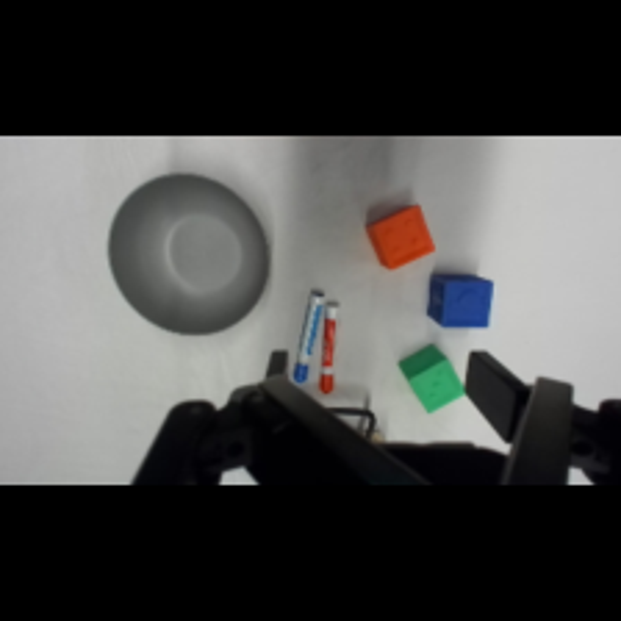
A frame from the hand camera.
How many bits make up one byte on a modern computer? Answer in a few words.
Eight bits

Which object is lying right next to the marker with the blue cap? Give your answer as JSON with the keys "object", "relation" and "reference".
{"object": "red marker", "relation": "next to", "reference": "marker with the blue cap"}

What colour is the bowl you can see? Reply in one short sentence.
The bowl is grey.

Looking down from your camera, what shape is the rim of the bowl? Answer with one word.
Round

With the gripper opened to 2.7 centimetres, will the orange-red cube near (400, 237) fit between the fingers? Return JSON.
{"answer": false}

